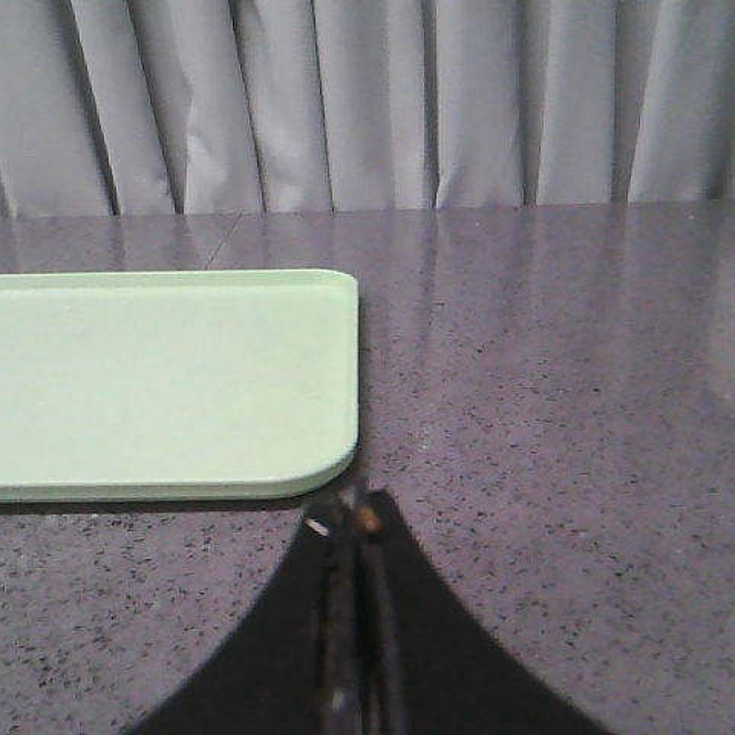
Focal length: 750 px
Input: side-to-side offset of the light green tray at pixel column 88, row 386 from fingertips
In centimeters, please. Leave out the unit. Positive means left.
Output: +13.2
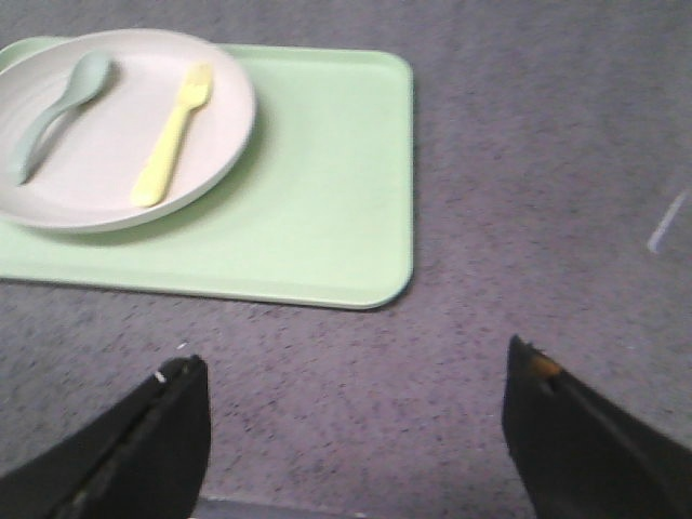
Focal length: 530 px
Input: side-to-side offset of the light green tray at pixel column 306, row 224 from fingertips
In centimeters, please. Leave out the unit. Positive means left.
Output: +3.1
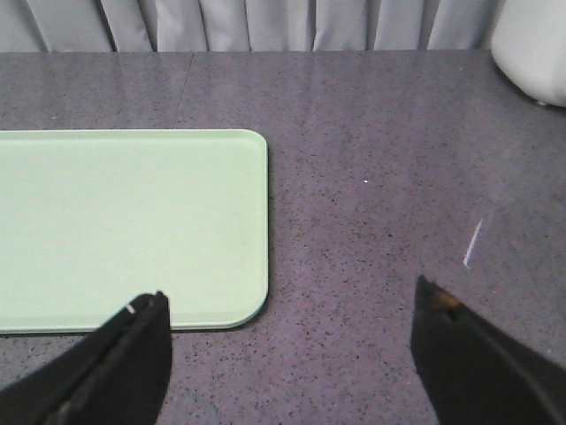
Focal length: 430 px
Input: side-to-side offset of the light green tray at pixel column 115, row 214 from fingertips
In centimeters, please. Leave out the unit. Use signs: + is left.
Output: +16.7
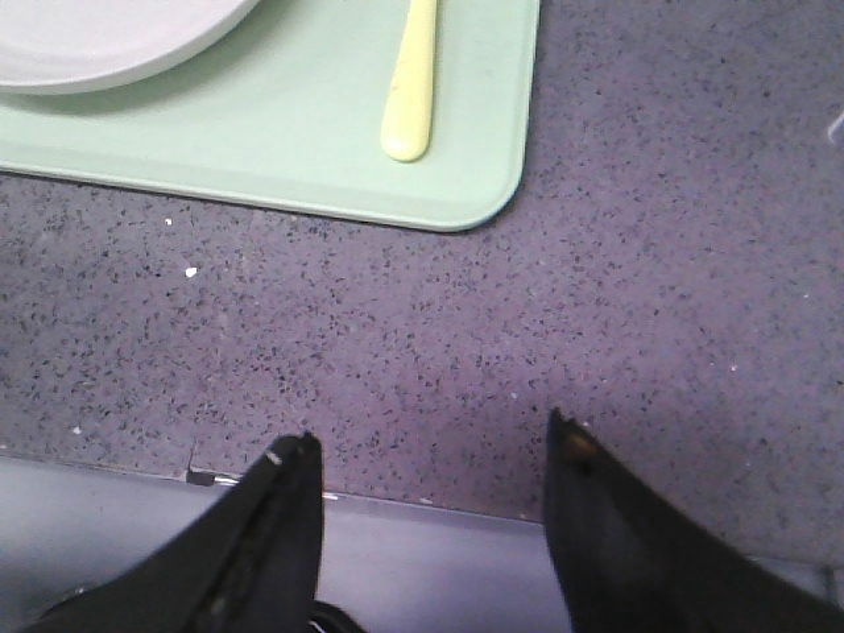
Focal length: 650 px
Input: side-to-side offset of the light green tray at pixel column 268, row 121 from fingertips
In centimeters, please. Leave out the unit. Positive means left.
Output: +7.6
